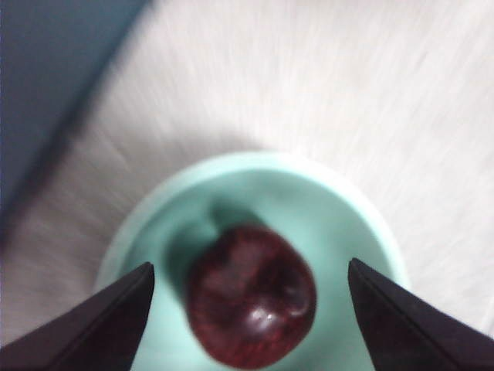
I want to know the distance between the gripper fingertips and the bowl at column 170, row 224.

2.7 inches

